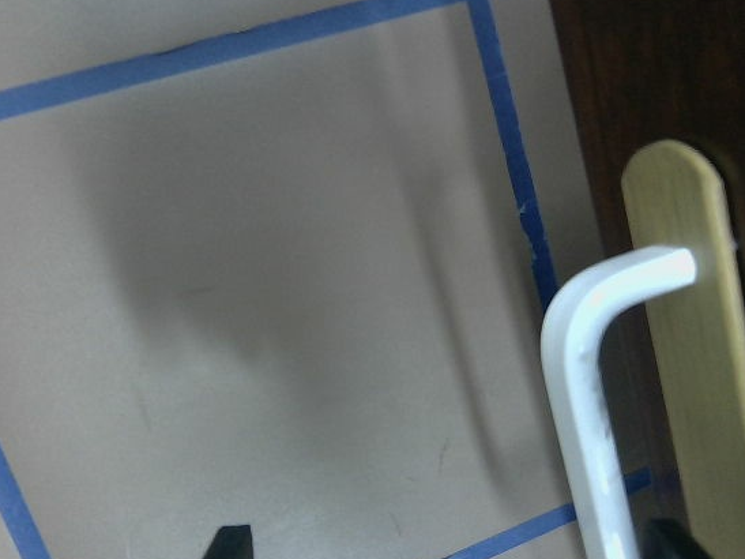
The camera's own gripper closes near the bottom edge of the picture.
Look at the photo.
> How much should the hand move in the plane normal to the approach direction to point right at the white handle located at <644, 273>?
The gripper should go 5.3 centimetres right and 6.6 centimetres up.
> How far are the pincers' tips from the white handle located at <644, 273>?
Close to 8.5 centimetres.
